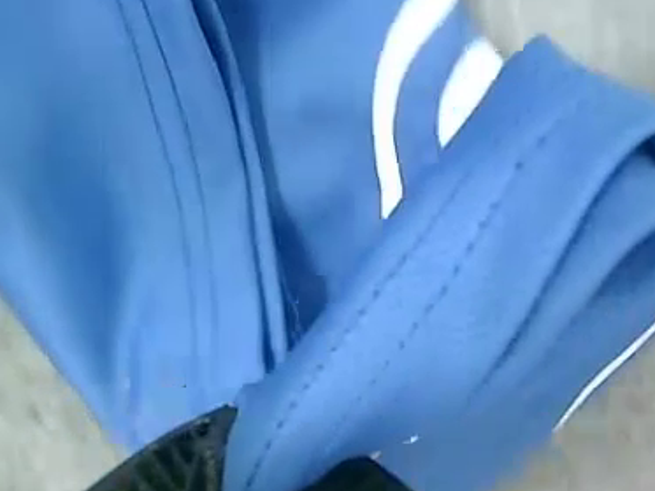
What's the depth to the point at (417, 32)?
17.5 centimeters

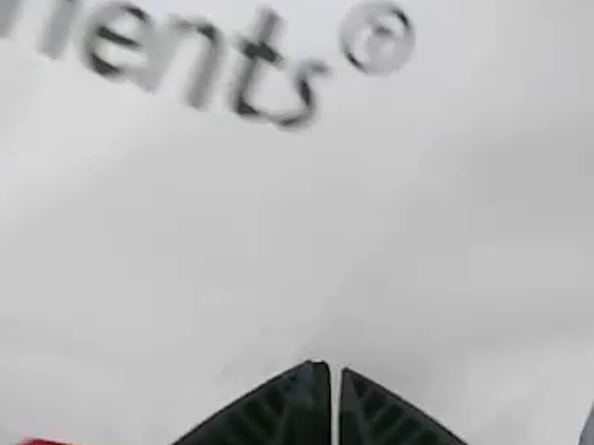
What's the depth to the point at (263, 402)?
12.0 centimeters

